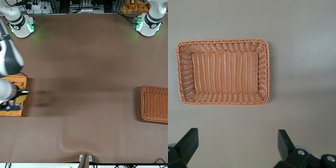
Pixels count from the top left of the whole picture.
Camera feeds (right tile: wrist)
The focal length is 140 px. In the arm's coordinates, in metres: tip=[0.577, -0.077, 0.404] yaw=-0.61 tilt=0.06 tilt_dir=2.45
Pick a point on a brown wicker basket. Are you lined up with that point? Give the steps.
Brown wicker basket: pixel (223, 40)
Going straight down, the gripper lands at: (250, 92)
Offset right in the picture ≈ -0.091 m
Offset up in the picture ≈ 0.199 m
Picture right, in the arm's axes = (cos(yaw), sin(yaw)) = (cos(-0.61), sin(-0.61)) = (0.820, -0.573)
Picture up, in the arm's axes = (-sin(yaw), cos(yaw)) = (0.573, 0.820)
Move = offset right × picture right + offset up × picture up = -0.091 × (0.820, -0.573) + 0.199 × (0.573, 0.820) = (0.039, 0.215) m
Target = tip + move = (0.577, -0.077) + (0.039, 0.215) = (0.616, 0.138) m
Length of the move = √(0.039² + 0.215²) = 0.219 m
Lined up (within 0.02 m)? 0.219 ≥ 0.02, so no
